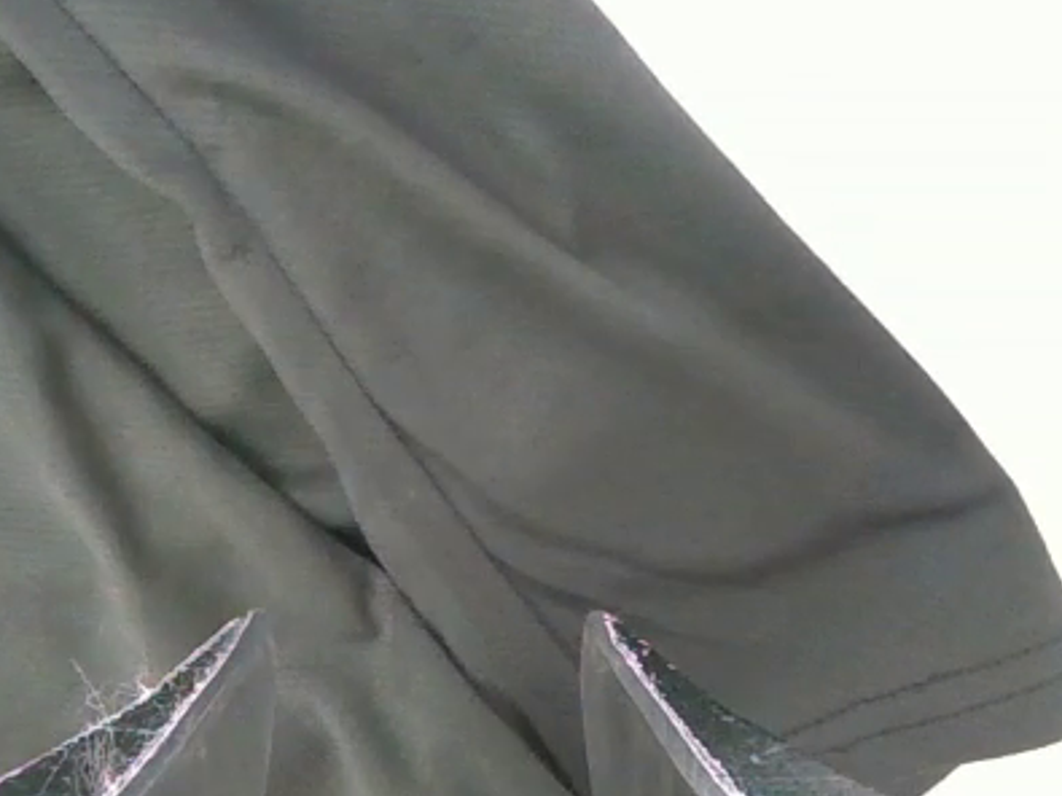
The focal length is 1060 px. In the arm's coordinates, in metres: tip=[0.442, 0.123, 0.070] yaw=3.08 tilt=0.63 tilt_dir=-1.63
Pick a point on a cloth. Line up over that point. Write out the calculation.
Cloth: at (116, 251)
Going straight down, the gripper lands at: (427, 545)
Error right in the image ≈ -0.056 m
Error up in the image ≈ 0.056 m
Image right, in the arm's axes = (cos(yaw), sin(yaw)) = (cos(3.08), sin(3.08)) = (-0.998, 0.062)
Image up, in the arm's axes = (-sin(yaw), cos(yaw)) = (-0.062, -0.998)
Move = error right × image right + error up × image up = -0.056 × (-0.998, 0.062) + 0.056 × (-0.062, -0.998) = (0.052, -0.059) m
Target = tip + move = (0.442, 0.123) + (0.052, -0.059) = (0.494, 0.064) m
Distance to move = √(0.052² + (-0.059)²) = 0.079 m
Lined up already (within 0.02 m)? 0.079 ≥ 0.02, so no
